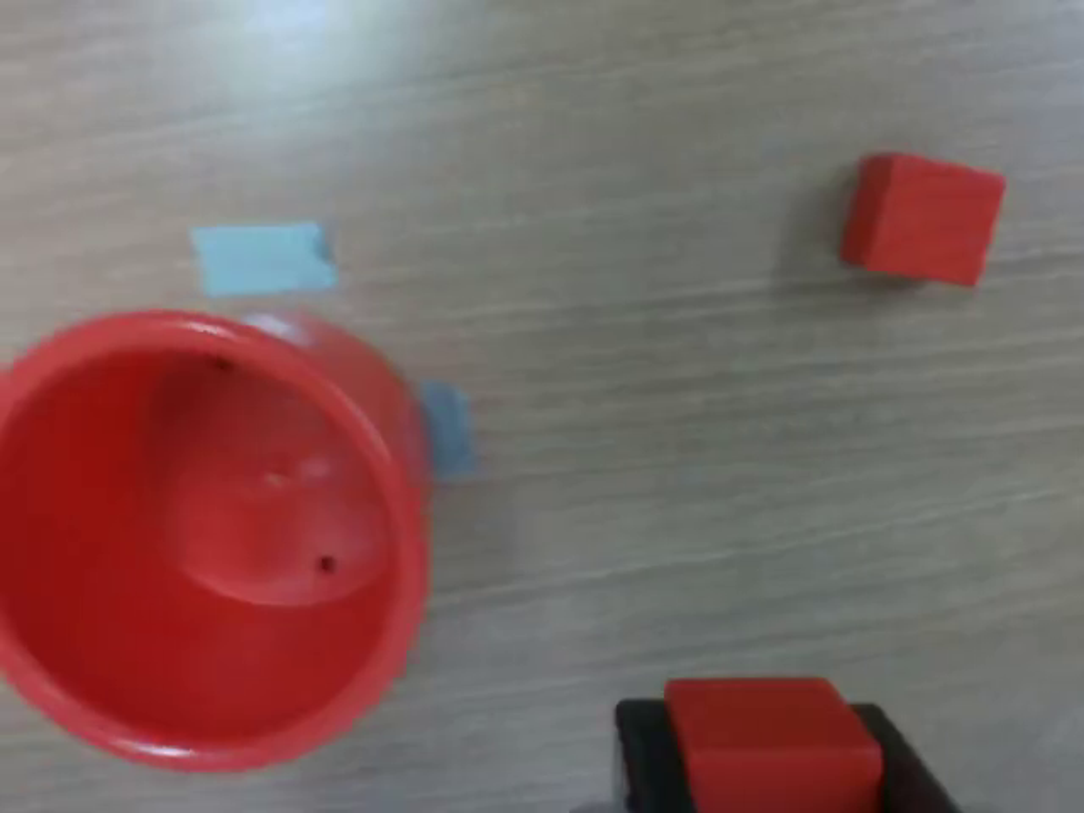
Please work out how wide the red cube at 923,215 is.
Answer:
Around 3 cm across.
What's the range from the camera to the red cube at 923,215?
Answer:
23 cm, roughly.
